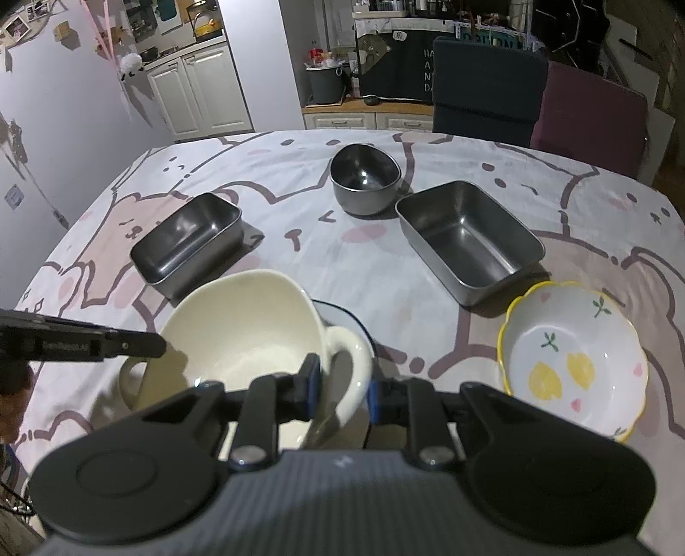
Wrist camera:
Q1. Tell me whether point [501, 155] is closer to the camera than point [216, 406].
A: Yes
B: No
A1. B

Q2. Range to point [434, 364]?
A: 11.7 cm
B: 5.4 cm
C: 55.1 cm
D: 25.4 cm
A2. D

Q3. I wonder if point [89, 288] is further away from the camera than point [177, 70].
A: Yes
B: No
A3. B

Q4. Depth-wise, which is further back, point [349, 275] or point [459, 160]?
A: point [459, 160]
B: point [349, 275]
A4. A

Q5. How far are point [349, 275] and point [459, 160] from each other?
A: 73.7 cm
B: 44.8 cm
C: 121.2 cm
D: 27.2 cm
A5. D

